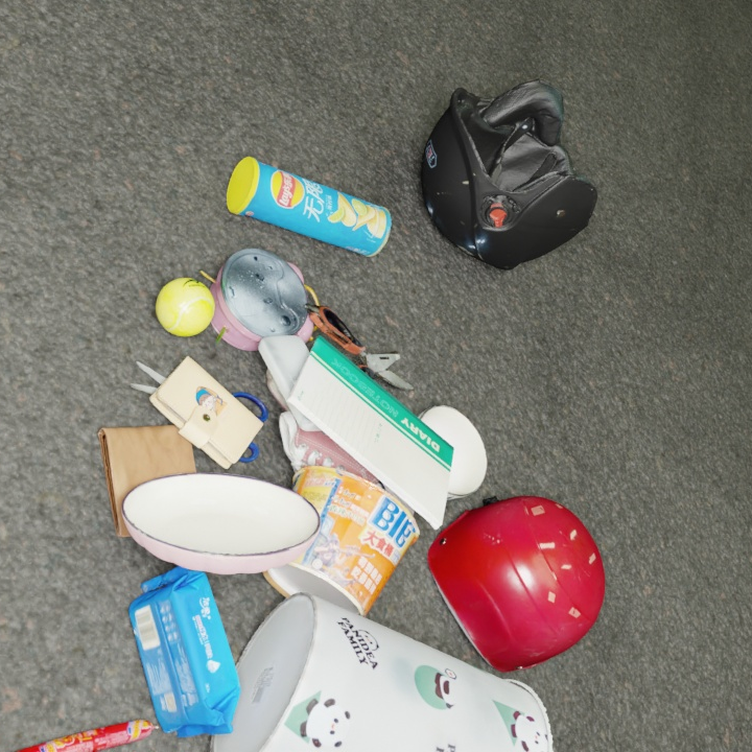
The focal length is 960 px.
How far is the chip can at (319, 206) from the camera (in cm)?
122.9
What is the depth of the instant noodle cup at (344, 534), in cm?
101.6
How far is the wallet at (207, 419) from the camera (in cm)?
103.9
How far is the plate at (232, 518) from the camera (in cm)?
92.7
